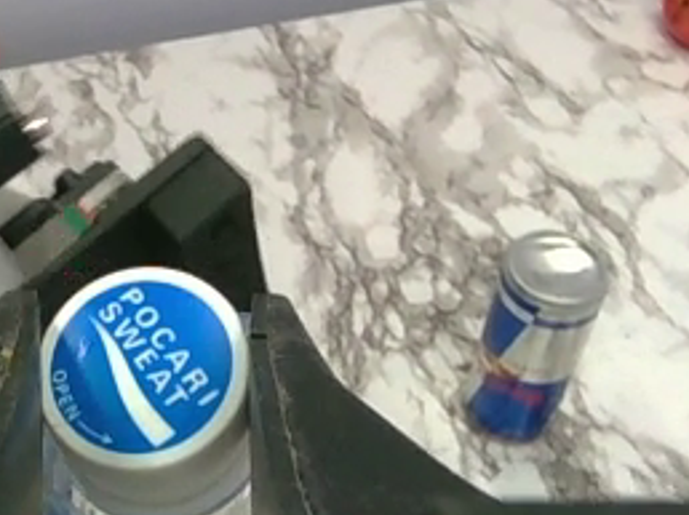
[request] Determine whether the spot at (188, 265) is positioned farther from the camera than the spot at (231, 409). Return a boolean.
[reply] true
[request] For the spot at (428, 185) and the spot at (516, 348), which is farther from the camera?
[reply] the spot at (428, 185)
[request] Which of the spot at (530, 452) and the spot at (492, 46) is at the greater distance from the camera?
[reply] the spot at (492, 46)
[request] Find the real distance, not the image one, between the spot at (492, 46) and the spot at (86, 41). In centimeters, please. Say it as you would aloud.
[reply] thirty-four centimetres
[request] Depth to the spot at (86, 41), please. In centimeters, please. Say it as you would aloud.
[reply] eighty-six centimetres
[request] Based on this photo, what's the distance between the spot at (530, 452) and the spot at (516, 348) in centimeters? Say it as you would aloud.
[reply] ten centimetres
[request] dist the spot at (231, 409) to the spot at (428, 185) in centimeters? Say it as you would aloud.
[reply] sixty-three centimetres
